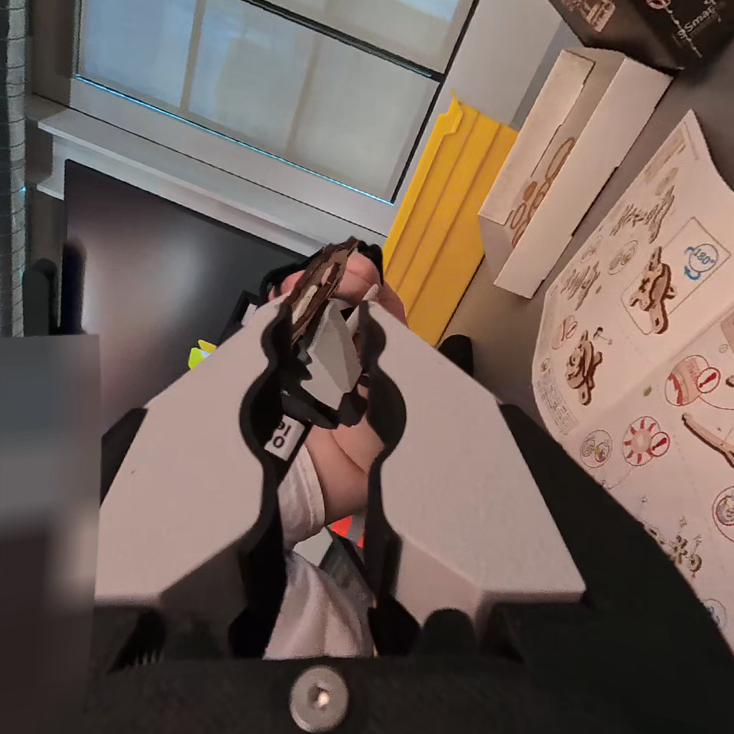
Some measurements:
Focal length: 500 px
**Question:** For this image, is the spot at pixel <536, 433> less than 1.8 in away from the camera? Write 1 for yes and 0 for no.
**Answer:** 0

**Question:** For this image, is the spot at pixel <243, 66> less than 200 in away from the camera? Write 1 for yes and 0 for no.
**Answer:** 1

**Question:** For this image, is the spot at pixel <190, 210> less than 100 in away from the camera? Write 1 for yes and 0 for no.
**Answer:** 1

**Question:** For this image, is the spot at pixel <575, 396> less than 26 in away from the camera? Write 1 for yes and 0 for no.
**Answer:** 1

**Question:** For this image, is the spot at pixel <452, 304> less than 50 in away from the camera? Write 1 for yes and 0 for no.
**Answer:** 1

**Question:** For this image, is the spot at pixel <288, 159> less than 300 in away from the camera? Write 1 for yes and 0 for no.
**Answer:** 1

